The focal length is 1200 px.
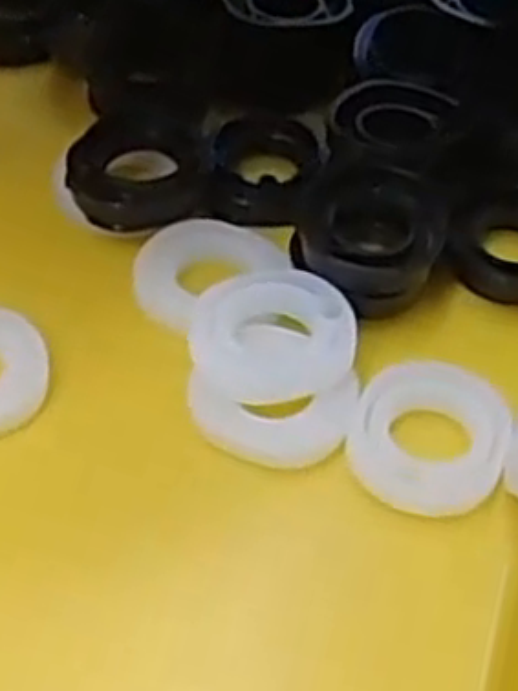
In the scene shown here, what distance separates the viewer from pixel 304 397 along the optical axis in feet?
0.615

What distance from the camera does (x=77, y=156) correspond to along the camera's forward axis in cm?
21.4

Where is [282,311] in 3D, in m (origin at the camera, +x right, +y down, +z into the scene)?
(0.004, -0.006, 0.197)

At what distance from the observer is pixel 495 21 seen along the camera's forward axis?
240 mm

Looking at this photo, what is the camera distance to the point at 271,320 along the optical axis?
19.8cm

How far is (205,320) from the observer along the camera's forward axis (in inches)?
7.53

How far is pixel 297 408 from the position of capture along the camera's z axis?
7.35 inches

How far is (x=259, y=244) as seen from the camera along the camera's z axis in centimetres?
21.0

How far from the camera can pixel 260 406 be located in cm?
18.6

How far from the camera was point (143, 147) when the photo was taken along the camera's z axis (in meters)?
0.219

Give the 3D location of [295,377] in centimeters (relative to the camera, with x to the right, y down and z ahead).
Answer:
(0.6, 0.5, 18.9)
